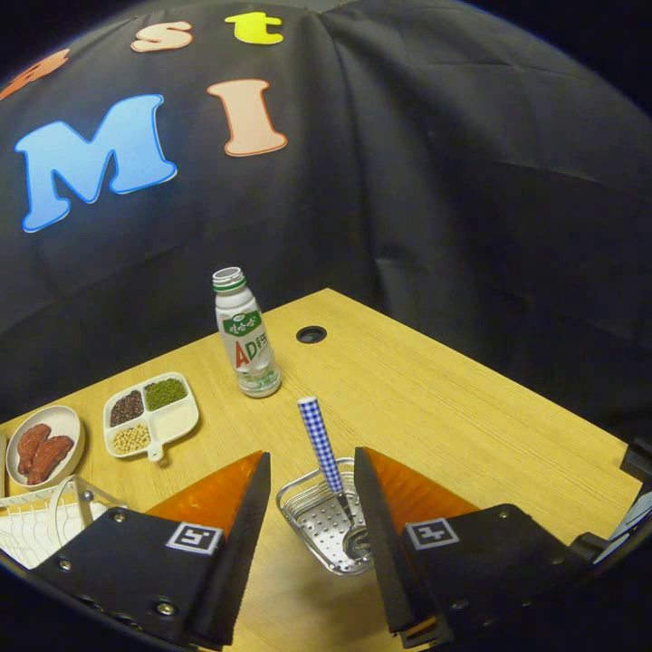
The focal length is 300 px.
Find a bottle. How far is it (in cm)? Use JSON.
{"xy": [250, 354], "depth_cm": 34.7}
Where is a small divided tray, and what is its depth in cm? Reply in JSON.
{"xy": [169, 422], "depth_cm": 35.4}
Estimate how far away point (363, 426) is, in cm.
33.2
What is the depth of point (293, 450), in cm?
31.6
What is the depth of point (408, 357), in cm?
42.8
